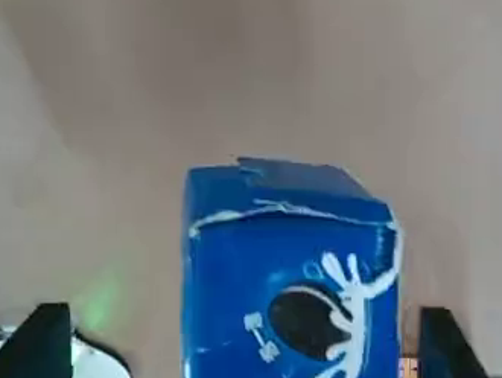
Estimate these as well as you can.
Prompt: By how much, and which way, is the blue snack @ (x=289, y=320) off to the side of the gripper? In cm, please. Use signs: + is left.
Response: -1.1

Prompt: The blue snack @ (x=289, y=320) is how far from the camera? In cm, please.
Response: 14.8

